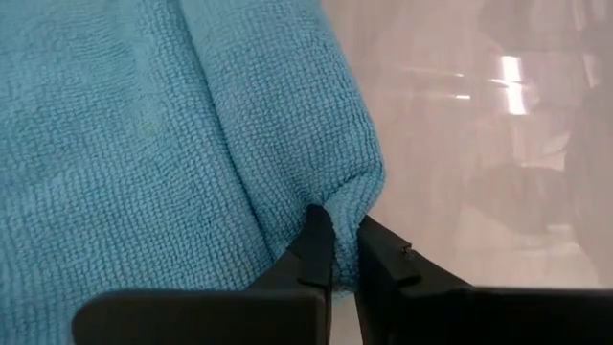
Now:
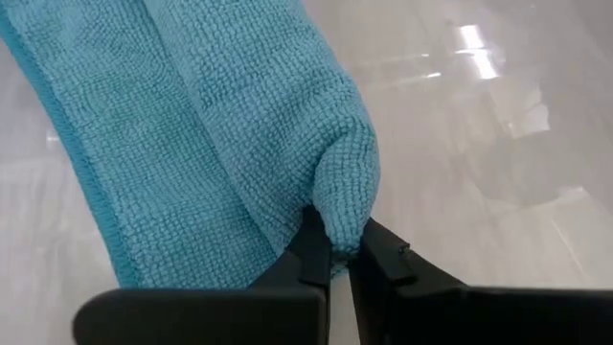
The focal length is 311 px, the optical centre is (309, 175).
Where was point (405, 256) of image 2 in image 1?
on the gripper
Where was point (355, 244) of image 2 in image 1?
on the gripper
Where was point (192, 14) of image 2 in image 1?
out of view
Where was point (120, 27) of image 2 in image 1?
out of view
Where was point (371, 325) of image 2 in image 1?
on the gripper
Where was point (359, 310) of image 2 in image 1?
on the gripper
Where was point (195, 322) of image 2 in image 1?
on the gripper
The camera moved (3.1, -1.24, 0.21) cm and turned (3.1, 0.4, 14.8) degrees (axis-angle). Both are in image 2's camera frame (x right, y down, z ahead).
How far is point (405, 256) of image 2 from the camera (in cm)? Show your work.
In image 1: it moves with the camera, so can't triangulate
Estimated depth ≈ 7.2 cm
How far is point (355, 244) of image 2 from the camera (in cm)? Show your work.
In image 1: it moves with the camera, so can't triangulate
Estimated depth ≈ 8.4 cm
